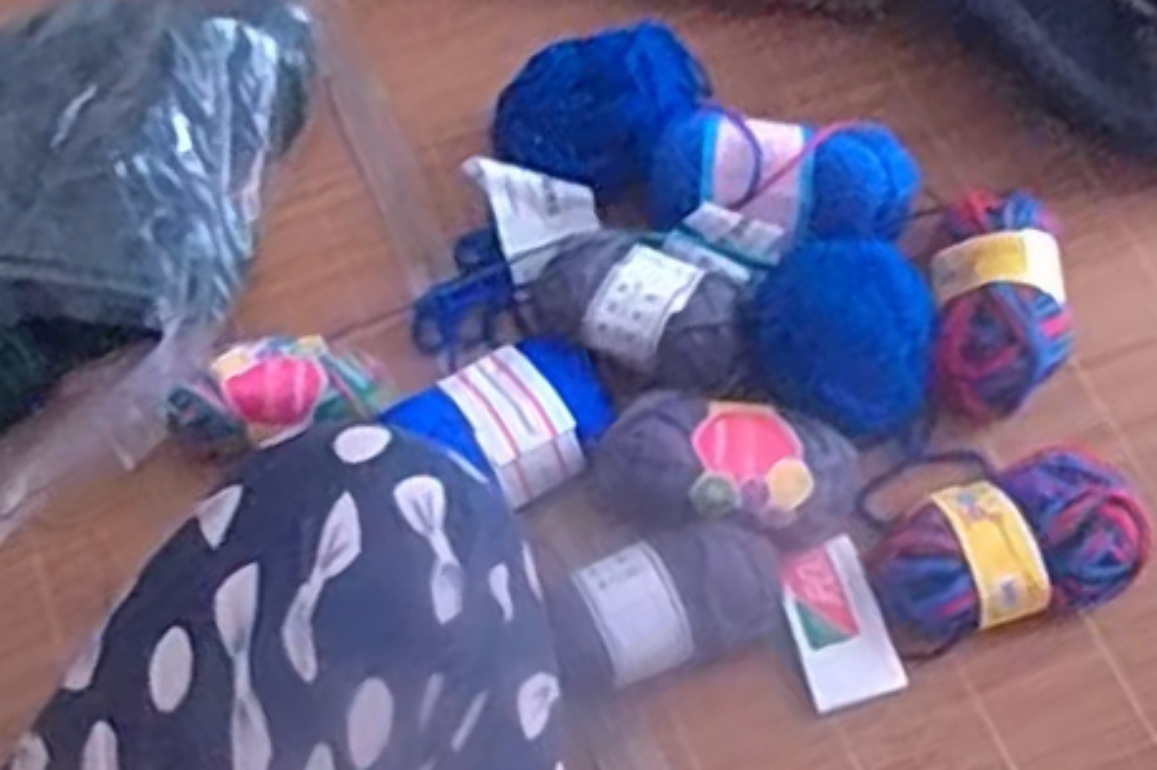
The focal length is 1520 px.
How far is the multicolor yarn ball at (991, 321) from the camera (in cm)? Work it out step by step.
Edge pixels: (986, 192), (1001, 421)
Real span ≈ 10.4 cm
Apparent span = √((1001 − 986)² + (421 − 192)²) = 229 px
Depth = focal length × real span ÷ apparent span = 1520 × 10.4 ÷ 229 = 69.0 cm
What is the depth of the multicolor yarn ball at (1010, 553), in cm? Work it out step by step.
Edge pixels: (877, 601), (1142, 503)
Real span ≈ 11.9 cm
Apparent span = √((1142 − 877)² + (601 − 503)²) = 283 px
Depth = focal length × real span ÷ apparent span = 1520 × 11.9 ÷ 283 = 63.9 cm
